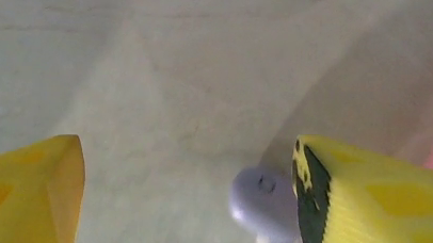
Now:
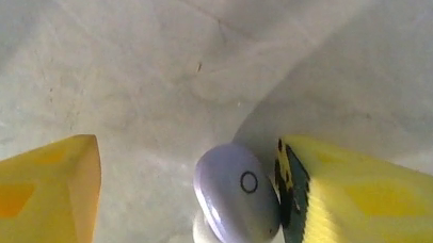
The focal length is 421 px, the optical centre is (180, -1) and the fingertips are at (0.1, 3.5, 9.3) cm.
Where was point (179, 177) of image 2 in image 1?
[188, 220]
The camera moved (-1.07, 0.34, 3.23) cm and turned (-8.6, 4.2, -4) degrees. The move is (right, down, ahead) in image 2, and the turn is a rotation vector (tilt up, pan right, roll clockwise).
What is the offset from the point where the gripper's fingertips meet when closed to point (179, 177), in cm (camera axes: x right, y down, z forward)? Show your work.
Match in image 1: (188, 220)
Lens distortion: small
With the camera's turn undone = (188, 220) rotated by (8.6, -4.2, 4) degrees = (145, 144)
Disparity in x = 145 − 179 = -34 px
Pixels from centre = 145 − 180 = -35 px
Depth = (focal length × move right − pixels from centre × move ahead) / disparity = (421 × (-1.07) − (-35) × 3.23) / (-34) = (-450.47 − (-113.05)) / (-34) = -337.42 / (-34) = 9.9 cm
Right of the camera = (x − centre x) × depth / focal length = (179 − 180) × 9.9 / 421 = 0.0 cm
Down from the camera = (y − centre y) × depth / focal length = (177 − (-1)) × 9.9 / 421 = 4.2 cm
From the fingertips = (right, down, depth) − fingertips = (0.0, 4.2, 9.9) − (0.1, 3.5, 9.3) = (-0.1, 0.7, 0.6) cm
Is that point where the fingertips would close? yes
